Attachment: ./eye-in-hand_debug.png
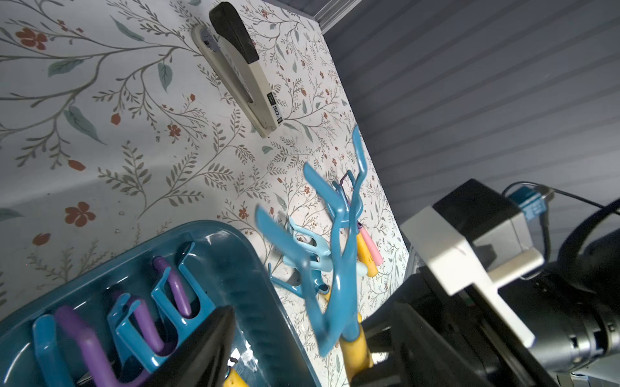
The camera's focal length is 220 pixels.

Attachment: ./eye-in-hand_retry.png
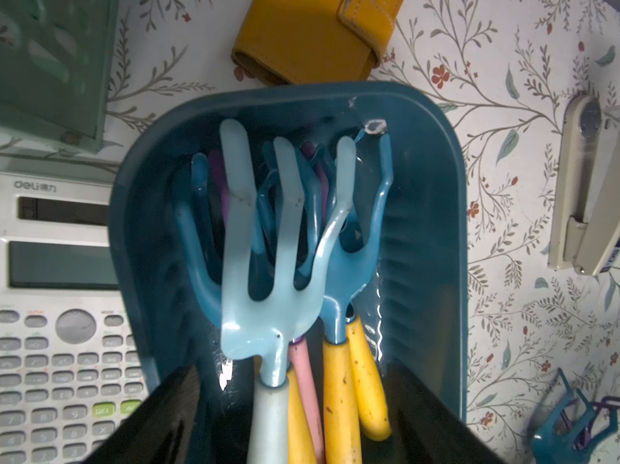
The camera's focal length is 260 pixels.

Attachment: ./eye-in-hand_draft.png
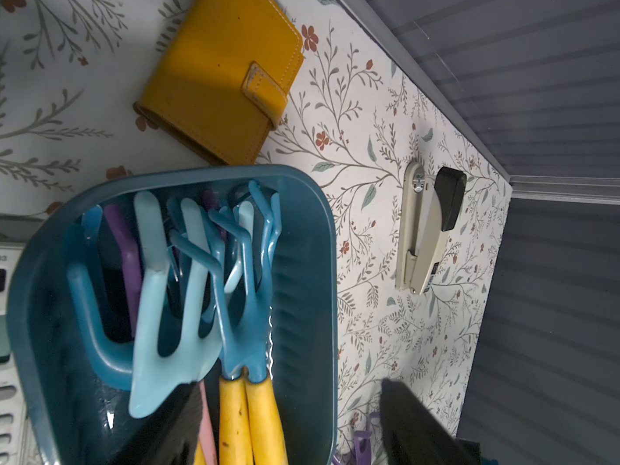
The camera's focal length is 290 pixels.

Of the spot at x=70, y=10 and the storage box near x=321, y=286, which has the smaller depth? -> the spot at x=70, y=10
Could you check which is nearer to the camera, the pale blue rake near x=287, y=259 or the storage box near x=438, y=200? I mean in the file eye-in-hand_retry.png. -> the pale blue rake
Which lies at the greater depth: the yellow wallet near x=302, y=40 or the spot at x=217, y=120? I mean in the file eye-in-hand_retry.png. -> the yellow wallet near x=302, y=40
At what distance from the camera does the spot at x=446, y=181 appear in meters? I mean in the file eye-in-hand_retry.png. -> approx. 0.147 m
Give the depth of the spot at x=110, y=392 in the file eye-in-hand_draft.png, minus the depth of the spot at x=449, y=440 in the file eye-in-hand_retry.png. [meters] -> 0.107 m
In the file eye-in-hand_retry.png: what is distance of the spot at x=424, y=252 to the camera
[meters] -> approx. 0.172 m
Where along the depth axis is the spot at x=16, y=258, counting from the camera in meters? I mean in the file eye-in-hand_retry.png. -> approx. 0.118 m
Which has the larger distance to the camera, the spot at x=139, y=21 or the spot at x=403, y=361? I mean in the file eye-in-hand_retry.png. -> the spot at x=403, y=361
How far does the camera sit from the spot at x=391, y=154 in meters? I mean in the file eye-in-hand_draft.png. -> approx. 0.341 m
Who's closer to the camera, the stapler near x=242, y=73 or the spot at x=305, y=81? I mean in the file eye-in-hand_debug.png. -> the stapler near x=242, y=73
